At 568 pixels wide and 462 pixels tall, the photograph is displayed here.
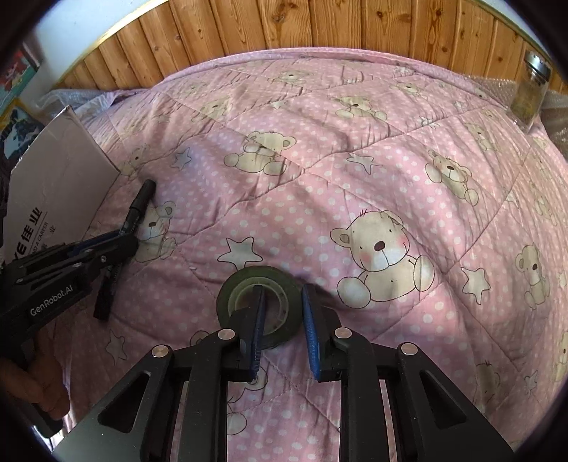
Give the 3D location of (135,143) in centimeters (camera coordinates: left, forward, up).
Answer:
(21.0, 24.4, 13.3)

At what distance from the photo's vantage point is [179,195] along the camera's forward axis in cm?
17.3

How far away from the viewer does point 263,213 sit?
0.150m

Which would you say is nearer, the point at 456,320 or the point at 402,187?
the point at 456,320

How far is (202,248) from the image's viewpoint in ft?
0.475

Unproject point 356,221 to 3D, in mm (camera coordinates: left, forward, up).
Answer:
(-48, 135, 9)

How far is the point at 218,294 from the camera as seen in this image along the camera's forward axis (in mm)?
121

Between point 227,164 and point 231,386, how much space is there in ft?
0.551

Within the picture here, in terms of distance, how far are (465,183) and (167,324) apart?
262mm

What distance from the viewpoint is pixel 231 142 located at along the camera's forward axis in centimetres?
19.5

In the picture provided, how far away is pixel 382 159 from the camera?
159 millimetres

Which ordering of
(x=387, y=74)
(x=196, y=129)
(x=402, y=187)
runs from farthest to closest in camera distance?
(x=387, y=74) → (x=196, y=129) → (x=402, y=187)

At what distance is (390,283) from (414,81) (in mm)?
341

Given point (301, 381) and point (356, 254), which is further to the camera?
point (356, 254)

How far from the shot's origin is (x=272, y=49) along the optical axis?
1.024 feet

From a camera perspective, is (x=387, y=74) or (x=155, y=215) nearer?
(x=155, y=215)

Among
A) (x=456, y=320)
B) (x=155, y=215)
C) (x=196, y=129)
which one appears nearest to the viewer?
(x=456, y=320)

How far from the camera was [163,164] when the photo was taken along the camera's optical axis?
0.200 m

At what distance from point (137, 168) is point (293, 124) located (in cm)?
18.2

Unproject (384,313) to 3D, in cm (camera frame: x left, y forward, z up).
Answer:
(-5.8, 10.7, -4.4)

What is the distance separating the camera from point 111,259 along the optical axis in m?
0.128

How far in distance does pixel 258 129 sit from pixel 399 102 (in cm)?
17.8

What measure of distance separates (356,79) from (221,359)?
1.143ft
